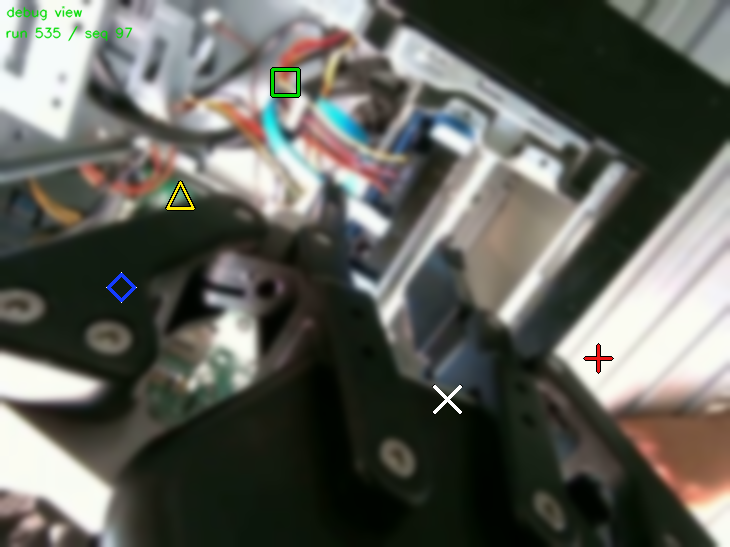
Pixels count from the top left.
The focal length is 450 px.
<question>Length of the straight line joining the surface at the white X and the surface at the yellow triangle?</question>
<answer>Approximately 30.3 cm.</answer>
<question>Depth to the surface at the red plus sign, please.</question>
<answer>Approximately 38.4 cm.</answer>
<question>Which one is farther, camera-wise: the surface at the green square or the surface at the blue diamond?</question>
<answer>The surface at the green square.</answer>
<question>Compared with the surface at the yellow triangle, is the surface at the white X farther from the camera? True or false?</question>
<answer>False.</answer>
